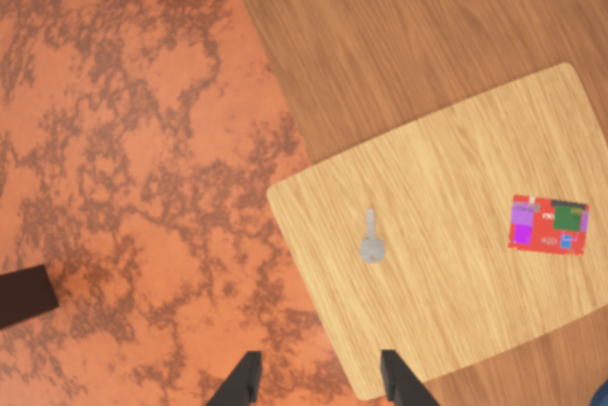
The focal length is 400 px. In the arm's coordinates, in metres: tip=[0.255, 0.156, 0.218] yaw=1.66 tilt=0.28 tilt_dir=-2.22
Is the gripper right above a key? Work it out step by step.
Key: at (371, 242)
Where the gripper would land: (371, 256)
Gap right in the picture ~ 0.000 m
Gap up in the picture ~ 0.013 m
Picture right, in the arm's axes = (cos(yaw), sin(yaw)) = (cos(1.66), sin(1.66)) = (-0.089, 0.996)
Picture up, in the arm's axes = (-sin(yaw), cos(yaw)) = (-0.996, -0.089)
Move = gap right * picture right + gap up * picture up = 0.000 * (-0.089, 0.996) + 0.013 * (-0.996, -0.089) = (-0.013, -0.001) m
Target = tip + move = (0.255, 0.156) + (-0.013, -0.001) = (0.242, 0.155) m
Distance to move = sqrt((-0.013)**2 + (-0.001)**2) = 0.013 m
Lined up (within 0.02 m)? 0.013 < 0.02, so yes
